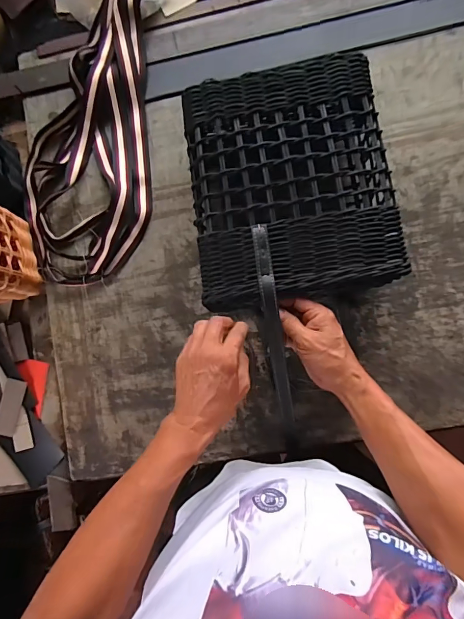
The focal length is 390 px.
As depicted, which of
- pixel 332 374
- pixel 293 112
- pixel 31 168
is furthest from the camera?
pixel 31 168

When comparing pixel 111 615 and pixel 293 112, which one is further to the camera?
pixel 293 112

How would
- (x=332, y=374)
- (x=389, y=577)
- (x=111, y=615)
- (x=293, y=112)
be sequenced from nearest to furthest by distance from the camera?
(x=389, y=577)
(x=111, y=615)
(x=332, y=374)
(x=293, y=112)

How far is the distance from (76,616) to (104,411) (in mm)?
310

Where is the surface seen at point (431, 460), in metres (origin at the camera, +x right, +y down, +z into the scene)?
(0.192, 0.146, 0.388)

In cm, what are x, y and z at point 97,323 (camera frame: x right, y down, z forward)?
(-21.8, 2.2, 62.7)

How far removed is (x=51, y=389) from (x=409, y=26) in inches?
32.11

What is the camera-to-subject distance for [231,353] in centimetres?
41.5

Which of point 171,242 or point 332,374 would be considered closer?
point 332,374

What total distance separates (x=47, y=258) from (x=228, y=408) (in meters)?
0.41

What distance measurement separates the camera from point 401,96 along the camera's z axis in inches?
24.72

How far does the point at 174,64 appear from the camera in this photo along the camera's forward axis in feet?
2.19

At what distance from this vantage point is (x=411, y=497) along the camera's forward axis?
0.39 metres

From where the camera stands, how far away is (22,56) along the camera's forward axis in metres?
0.71

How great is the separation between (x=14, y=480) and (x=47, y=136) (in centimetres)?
58.0

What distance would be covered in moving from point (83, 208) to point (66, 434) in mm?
371

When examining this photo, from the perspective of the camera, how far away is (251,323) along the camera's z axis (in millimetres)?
603

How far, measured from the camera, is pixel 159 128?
655mm

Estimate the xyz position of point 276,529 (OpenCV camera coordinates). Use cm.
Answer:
(3.5, 17.5, 31.3)

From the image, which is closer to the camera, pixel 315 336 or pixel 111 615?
pixel 111 615

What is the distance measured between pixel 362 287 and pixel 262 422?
0.25 m

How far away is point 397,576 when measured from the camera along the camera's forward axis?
28.9cm

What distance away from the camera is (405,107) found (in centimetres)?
62.3
